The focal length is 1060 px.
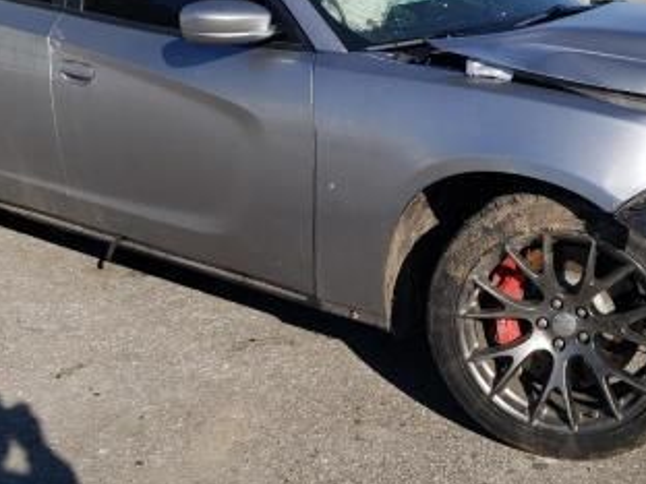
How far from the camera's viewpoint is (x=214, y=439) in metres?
3.31

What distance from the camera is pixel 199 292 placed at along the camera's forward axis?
441 cm

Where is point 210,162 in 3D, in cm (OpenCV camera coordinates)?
(-38, -27, 363)

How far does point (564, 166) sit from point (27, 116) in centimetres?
229

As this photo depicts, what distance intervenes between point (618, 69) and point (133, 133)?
1750 millimetres

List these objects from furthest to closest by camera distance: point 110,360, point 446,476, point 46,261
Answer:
point 46,261 > point 110,360 > point 446,476

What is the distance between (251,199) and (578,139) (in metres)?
1.18

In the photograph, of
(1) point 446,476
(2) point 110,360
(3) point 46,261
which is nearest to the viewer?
(1) point 446,476

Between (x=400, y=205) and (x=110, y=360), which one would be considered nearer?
(x=400, y=205)

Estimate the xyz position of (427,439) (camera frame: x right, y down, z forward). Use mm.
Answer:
(325, 608, 3288)

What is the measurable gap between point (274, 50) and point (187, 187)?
1.97ft

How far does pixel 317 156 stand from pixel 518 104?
692mm

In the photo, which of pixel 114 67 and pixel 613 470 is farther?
pixel 114 67

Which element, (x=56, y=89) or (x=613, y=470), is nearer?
(x=613, y=470)

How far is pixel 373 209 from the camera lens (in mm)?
3265

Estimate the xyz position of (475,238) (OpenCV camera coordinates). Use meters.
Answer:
(0.45, -0.01, 3.07)

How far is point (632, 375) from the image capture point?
3.02 meters

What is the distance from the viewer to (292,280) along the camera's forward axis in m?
3.57

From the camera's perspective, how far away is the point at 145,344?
13.0 feet

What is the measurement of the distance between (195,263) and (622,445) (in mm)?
1653

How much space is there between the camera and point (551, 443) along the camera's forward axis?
3115 mm

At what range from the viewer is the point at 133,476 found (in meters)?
3.11

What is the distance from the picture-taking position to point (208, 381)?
3664 millimetres
